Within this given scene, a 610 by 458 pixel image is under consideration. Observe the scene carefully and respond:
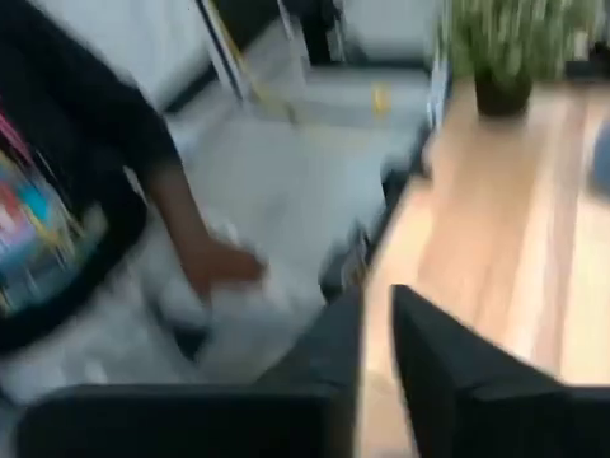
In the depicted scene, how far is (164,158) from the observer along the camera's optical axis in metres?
0.742

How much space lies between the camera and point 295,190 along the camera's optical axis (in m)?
1.861

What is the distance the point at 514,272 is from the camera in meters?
0.384

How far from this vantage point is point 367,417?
1.073 ft

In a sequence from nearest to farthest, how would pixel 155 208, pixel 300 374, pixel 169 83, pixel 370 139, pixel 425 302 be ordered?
pixel 300 374, pixel 425 302, pixel 155 208, pixel 370 139, pixel 169 83

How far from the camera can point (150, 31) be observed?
85.66 inches

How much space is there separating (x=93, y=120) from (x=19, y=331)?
13.56 inches

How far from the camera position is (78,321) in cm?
69.8

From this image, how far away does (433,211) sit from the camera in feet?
1.523

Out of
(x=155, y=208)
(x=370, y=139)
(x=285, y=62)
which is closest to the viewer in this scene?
(x=155, y=208)

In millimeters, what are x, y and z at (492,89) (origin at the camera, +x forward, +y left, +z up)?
(491, -232, 172)

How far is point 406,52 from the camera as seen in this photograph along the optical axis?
691 mm

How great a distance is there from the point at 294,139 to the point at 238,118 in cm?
49.2

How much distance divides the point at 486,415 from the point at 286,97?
2.579 m

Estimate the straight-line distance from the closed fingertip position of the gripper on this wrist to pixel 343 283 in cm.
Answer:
26.4

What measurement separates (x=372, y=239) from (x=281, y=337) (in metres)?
0.431

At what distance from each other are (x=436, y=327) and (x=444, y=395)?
0.014 m

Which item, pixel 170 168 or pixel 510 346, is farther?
pixel 170 168

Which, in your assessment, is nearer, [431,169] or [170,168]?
[431,169]

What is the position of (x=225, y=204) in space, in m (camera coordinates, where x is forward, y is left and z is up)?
(1.913, 0.360, 0.114)

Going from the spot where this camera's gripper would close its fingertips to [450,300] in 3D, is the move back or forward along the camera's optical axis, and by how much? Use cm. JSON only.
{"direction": "forward", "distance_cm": 27.3}

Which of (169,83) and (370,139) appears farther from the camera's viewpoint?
(169,83)

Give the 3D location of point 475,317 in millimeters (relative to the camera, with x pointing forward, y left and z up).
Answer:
(362, -156, -80)

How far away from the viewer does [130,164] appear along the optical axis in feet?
2.430

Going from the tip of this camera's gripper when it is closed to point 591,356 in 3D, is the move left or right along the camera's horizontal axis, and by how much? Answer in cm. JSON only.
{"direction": "right", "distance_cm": 21.5}

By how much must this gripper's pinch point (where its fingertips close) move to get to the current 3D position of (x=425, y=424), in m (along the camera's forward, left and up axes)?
(-0.033, -0.005, -0.018)

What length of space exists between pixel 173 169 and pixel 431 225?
0.486 metres
